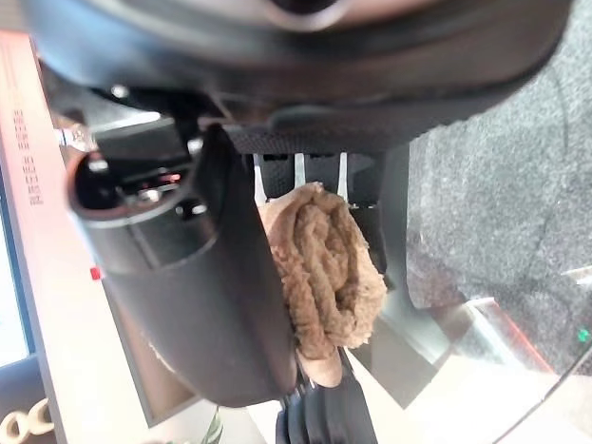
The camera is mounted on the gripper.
Which sits in front relative to the camera, point <558, 43> or point <244, 357>?
A. point <244, 357> B. point <558, 43>
B. point <558, 43>
Which one's further back, point <257, 230> or point <327, 406>?
A. point <327, 406> B. point <257, 230>
A. point <327, 406>
Point <420, 18> is how far from the camera?
A. 0.023 m B. 0.044 m
B. 0.044 m
Estimate depth: point <460, 335>.
A. 4.430 m B. 0.634 m C. 1.212 m D. 2.317 m
B. 0.634 m
how far between point <244, 357> and point <558, 43>
A. 0.061 m B. 0.103 m
B. 0.103 m
Give me the depth of point <474, 177>.
A. 0.559 m B. 2.422 m C. 1.163 m D. 0.268 m
A. 0.559 m
